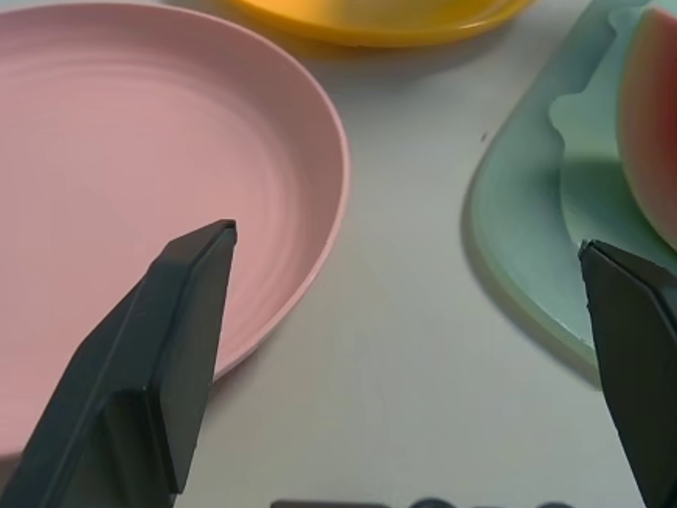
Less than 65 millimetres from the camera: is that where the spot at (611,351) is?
No.
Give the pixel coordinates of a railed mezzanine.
I don't see a railed mezzanine.
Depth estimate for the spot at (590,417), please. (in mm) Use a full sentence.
The spot at (590,417) appears at a camera distance of 189 millimetres.
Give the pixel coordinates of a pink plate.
(64,202)
